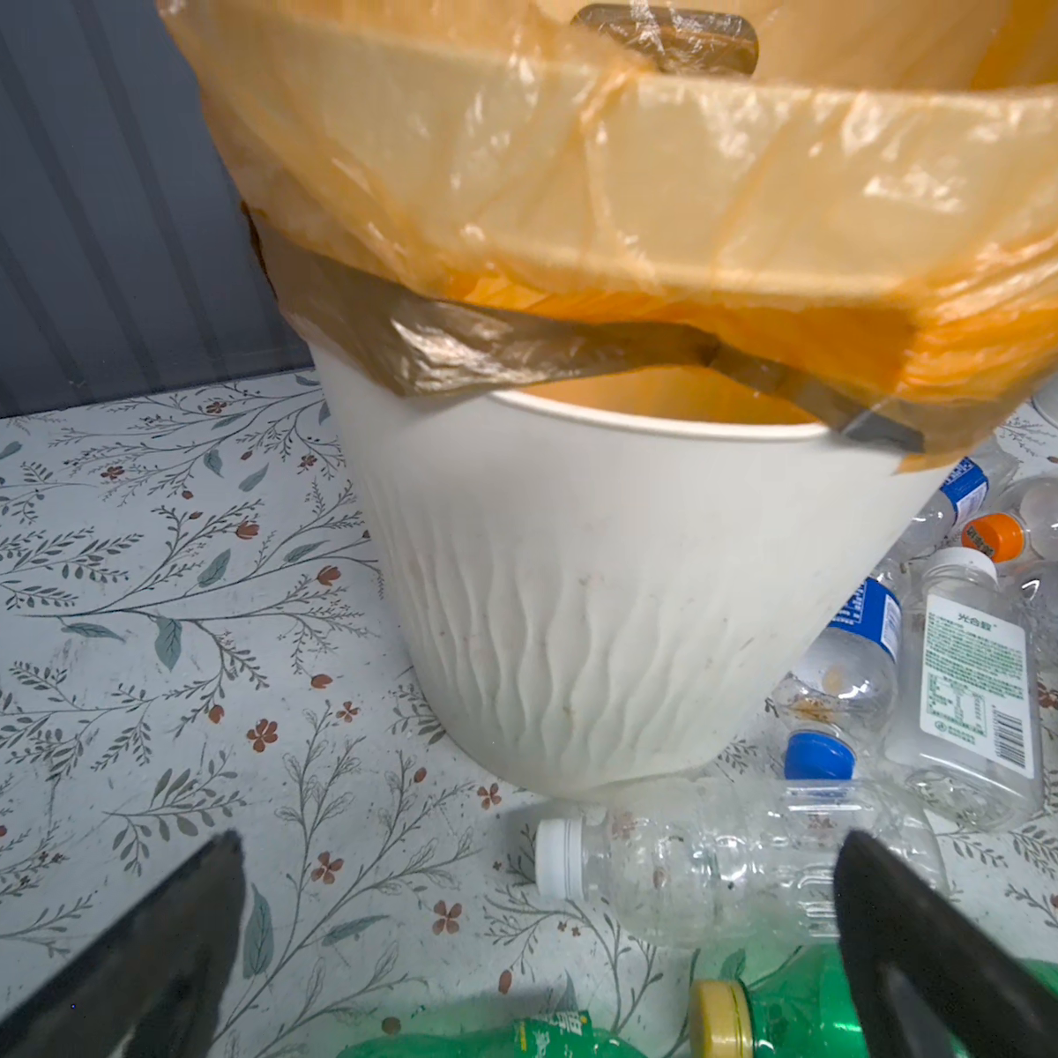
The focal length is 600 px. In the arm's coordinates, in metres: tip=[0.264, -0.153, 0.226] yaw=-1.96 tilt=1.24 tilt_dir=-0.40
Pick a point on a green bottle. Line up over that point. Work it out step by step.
Green bottle: pixel (796, 1016)
Spot straight below the gripper: (518, 1040)
Error right in the image ≈ 0.104 m
Error up in the image ≈ 0.004 m
Image right, in the arm's axes = (cos(yaw), sin(yaw)) = (cos(-1.96), sin(-1.96)) = (-0.379, -0.925)
Image up, in the arm's axes = (-sin(yaw), cos(yaw)) = (0.925, -0.379)
Move = error right · image right + error up · image up = 0.104 · (-0.379, -0.925) + 0.004 · (0.925, -0.379) = (-0.036, -0.098) m
Target = tip + move = (0.264, -0.153) + (-0.036, -0.098) = (0.228, -0.251) m
Distance to move = √((-0.036)² + (-0.098)²) = 0.104 m
Lined up already (within 0.02 m)? 0.104 ≥ 0.02, so no
